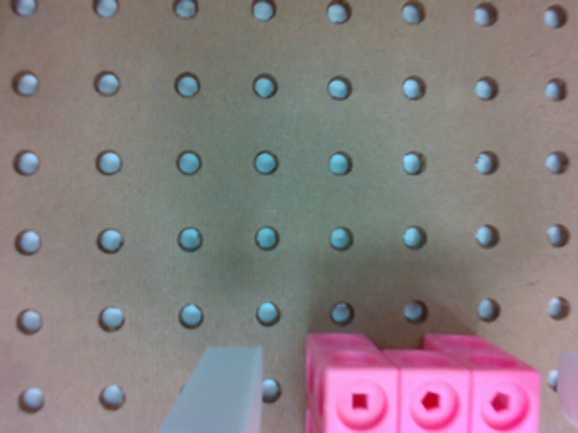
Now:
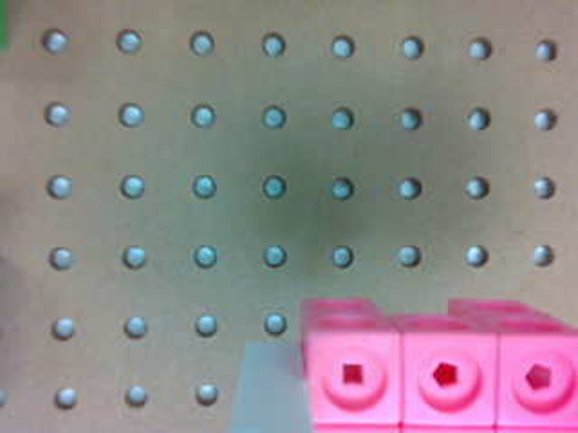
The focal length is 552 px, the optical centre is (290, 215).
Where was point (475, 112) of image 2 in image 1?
[482, 156]
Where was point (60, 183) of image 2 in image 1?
[29, 237]
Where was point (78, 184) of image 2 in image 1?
[51, 239]
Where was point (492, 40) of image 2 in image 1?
[498, 79]
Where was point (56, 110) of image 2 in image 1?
[27, 158]
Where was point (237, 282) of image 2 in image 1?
[227, 344]
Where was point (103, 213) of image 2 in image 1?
[79, 271]
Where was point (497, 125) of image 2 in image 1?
[506, 169]
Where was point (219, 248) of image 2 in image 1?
[207, 306]
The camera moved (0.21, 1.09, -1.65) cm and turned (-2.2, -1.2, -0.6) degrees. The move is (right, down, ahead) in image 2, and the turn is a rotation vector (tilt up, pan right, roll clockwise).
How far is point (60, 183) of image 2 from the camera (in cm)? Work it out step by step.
Same point in image 1: (29, 237)
Lens distortion: small
Without the rotation = (29, 237) rotated by (2.2, 1.2, 0.6) degrees = (43, 213)
Parallax in y = 213 − 183 = 30 px
Pixels from centre = 213 − 215 = -2 px
Depth = (focal length × move down − pixels from centre × move ahead) / parallax = (552 × 1.09 − (-2) × (-1.65)) / 30 = (601.68 − 3.3) / 30 = 598.38 / 30 = 19.9 cm
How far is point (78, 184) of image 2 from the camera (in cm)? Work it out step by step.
Same point in image 1: (51, 239)
Lens distortion: small
Without the rotation = (51, 239) rotated by (2.2, 1.2, 0.6) degrees = (65, 215)
Parallax in y = 215 − 184 = 31 px
Pixels from centre = 215 − 215 = 0 px
Depth = (focal length × move down − pixels from centre × move ahead) / parallax = (552 × 1.09 − 0 × (-1.65)) / 31 = (601.68 − 0) / 31 = 601.68 / 31 = 19.4 cm
